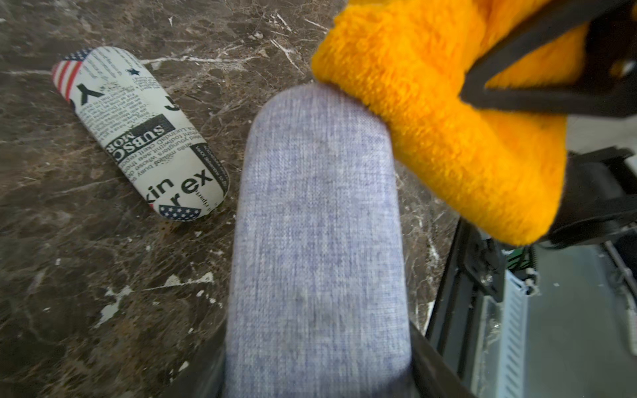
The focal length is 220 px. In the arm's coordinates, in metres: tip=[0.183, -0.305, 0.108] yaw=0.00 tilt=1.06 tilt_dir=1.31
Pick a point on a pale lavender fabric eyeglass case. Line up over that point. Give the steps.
Pale lavender fabric eyeglass case: pixel (317, 241)
Spot straight below the gripper: (316, 324)
Error right in the image: about -0.016 m
Error up in the image: about 0.020 m
Image right, in the arm's axes = (cos(yaw), sin(yaw)) = (cos(0.00), sin(0.00)) = (1.000, 0.000)
Image up, in the arm's axes = (-sin(yaw), cos(yaw)) = (0.000, 1.000)
Move = error right * image right + error up * image up = -0.016 * (1.000, 0.000) + 0.020 * (0.000, 1.000) = (-0.016, 0.020) m
Target = tip + move = (0.183, -0.305) + (-0.016, 0.020) = (0.167, -0.285) m
Distance to move = sqrt((-0.016)^2 + 0.020^2) = 0.026 m
Lined up to begin with (within 0.02 m)? 0.026 >= 0.02, so no
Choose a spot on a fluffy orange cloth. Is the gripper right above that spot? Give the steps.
Fluffy orange cloth: pixel (448, 120)
Spot straight below the gripper: (316, 324)
Error right in the image: about 0.025 m
Error up in the image: about 0.062 m
Image right, in the arm's axes = (cos(yaw), sin(yaw)) = (cos(0.00), sin(0.00)) = (1.000, 0.000)
Image up, in the arm's axes = (-sin(yaw), cos(yaw)) = (0.000, 1.000)
Move = error right * image right + error up * image up = 0.025 * (1.000, 0.000) + 0.062 * (0.000, 1.000) = (0.025, 0.062) m
Target = tip + move = (0.183, -0.305) + (0.025, 0.062) = (0.208, -0.243) m
Distance to move = sqrt(0.025^2 + 0.062^2) = 0.067 m
Lined up (within 0.02 m)? 0.067 >= 0.02, so no
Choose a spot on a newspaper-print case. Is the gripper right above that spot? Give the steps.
Newspaper-print case: pixel (138, 131)
Spot straight below the gripper: (316, 324)
Error right in the image: about -0.114 m
Error up in the image: about 0.116 m
Image right, in the arm's axes = (cos(yaw), sin(yaw)) = (cos(0.00), sin(0.00)) = (1.000, 0.000)
Image up, in the arm's axes = (-sin(yaw), cos(yaw)) = (0.000, 1.000)
Move = error right * image right + error up * image up = -0.114 * (1.000, 0.000) + 0.116 * (0.000, 1.000) = (-0.114, 0.116) m
Target = tip + move = (0.183, -0.305) + (-0.114, 0.116) = (0.069, -0.189) m
Distance to move = sqrt((-0.114)^2 + 0.116^2) = 0.163 m
Lined up (within 0.02 m)? 0.163 >= 0.02, so no
